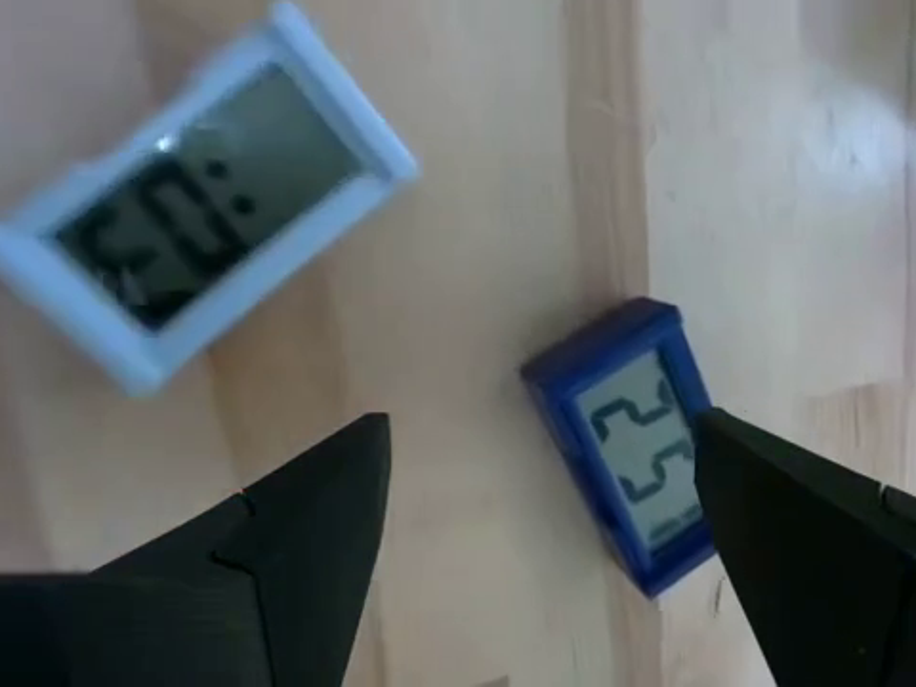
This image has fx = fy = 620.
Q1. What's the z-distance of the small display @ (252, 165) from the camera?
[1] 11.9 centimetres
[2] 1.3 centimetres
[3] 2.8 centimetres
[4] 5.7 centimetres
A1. 1

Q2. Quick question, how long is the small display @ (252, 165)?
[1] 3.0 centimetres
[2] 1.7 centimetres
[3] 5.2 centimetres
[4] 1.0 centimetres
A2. 3

